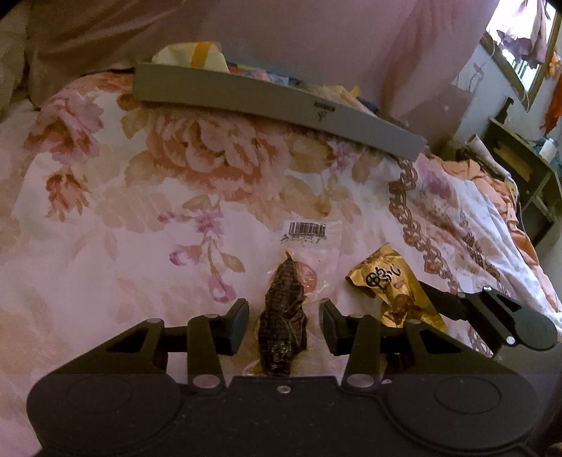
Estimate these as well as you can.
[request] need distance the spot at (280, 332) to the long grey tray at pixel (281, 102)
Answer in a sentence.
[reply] A string stretched from the spot at (280, 332) to the long grey tray at pixel (281, 102) would measure 8 inches.
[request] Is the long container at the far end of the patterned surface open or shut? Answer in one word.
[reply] Open
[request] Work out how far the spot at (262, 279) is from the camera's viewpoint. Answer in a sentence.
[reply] From where the picture was taken, the spot at (262, 279) is about 8 inches away.
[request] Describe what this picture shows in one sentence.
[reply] A black gripper is at a pale packet with a dark middle on a floral cloth, with a shiny gold packet to the right and a long grey tray of items behind.
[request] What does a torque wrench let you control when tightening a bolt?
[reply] How much turning force is applied
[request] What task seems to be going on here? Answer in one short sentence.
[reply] The gripper seems to be picking up a small packet, perhaps to move it to the tray.
